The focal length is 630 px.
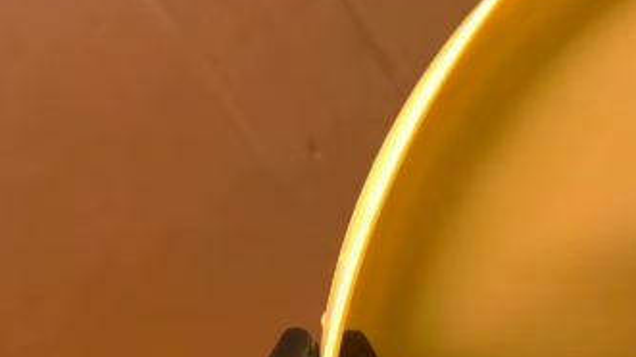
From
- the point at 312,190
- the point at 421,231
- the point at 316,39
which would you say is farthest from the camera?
the point at 312,190

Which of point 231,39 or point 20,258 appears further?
point 20,258

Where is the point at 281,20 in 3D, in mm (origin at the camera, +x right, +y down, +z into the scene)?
(-30, -133, 516)

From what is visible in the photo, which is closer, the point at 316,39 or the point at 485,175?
the point at 485,175

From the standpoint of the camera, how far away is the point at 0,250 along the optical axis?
656 millimetres

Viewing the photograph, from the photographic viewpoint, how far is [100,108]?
22.35 inches

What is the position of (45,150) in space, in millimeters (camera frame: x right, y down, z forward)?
(-259, -27, 594)

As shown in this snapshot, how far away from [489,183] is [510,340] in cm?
3.0

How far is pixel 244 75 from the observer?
0.543 meters

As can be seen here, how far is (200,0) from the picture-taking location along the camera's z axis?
51.2cm

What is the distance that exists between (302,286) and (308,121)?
7.34 inches

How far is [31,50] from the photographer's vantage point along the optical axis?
1.789 ft

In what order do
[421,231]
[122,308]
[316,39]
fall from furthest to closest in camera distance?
1. [122,308]
2. [316,39]
3. [421,231]

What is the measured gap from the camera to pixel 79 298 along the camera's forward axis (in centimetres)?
68.2

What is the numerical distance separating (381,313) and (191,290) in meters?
0.584

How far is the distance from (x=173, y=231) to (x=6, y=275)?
20.0cm

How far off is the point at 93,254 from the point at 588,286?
60.5cm

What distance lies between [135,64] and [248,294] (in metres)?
0.266

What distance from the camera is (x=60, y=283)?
0.672 m

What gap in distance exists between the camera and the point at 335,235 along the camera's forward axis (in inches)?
24.30

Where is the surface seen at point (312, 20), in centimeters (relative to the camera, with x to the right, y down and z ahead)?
(-0.5, -13.2, 51.4)

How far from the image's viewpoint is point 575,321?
120 mm

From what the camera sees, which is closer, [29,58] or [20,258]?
[29,58]
